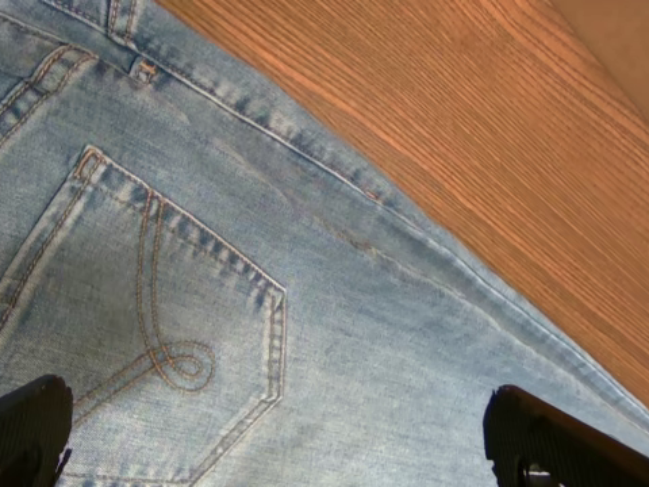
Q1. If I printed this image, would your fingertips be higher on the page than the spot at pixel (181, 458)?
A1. yep

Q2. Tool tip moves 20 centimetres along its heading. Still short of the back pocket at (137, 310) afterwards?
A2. nope

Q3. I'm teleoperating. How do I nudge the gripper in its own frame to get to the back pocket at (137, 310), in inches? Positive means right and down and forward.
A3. [-2.9, 2.2, 4.5]

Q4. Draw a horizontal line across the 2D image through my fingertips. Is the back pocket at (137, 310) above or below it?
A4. above

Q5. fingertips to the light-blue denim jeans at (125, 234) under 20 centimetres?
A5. yep

